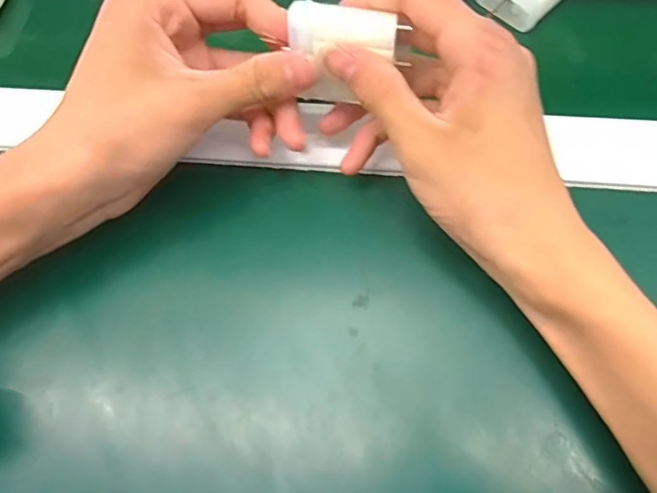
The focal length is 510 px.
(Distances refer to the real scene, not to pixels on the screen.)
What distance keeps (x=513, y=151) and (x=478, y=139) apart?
0.013m

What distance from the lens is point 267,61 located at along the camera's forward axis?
224mm

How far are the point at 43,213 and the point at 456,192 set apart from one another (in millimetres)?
168

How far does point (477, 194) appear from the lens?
0.188 metres

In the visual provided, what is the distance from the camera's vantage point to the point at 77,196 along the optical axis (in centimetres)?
22.2

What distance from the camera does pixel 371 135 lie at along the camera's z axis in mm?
241

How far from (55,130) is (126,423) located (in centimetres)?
13.2

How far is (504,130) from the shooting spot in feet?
0.592

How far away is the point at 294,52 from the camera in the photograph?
0.222m

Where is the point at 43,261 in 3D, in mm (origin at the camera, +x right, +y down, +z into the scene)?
(-133, 6, 256)

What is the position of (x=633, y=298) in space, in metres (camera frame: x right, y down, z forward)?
(0.109, 0.019, 0.173)

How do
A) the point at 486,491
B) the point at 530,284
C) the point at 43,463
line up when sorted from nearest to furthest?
the point at 530,284, the point at 486,491, the point at 43,463

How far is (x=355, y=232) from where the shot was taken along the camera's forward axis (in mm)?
259

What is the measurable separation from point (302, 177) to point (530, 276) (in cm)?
13.5

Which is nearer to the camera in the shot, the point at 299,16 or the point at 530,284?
the point at 530,284

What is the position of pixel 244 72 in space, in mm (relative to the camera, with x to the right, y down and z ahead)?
(-36, -76, 222)

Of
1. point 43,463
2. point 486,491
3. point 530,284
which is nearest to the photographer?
point 530,284

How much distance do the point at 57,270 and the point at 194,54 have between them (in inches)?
4.82

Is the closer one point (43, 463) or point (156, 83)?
point (156, 83)

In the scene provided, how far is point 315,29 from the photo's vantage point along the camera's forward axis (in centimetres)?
21.7

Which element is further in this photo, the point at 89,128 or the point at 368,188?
the point at 368,188

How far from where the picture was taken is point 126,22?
21.7 cm

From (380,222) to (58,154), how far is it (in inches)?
5.65
